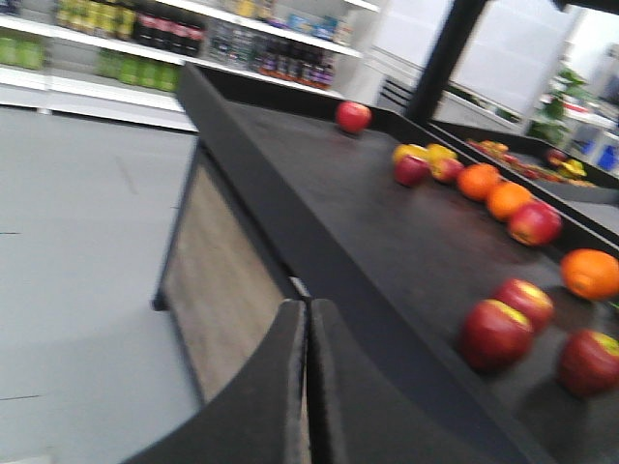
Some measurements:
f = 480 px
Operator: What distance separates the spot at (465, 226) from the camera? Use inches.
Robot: 41 inches
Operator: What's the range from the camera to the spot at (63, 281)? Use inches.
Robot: 60 inches
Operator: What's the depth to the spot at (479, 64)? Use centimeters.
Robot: 221 centimeters
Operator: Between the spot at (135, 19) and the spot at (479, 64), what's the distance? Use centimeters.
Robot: 192 centimeters
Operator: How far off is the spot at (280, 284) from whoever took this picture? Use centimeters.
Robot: 86 centimeters
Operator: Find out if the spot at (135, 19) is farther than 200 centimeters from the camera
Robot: yes
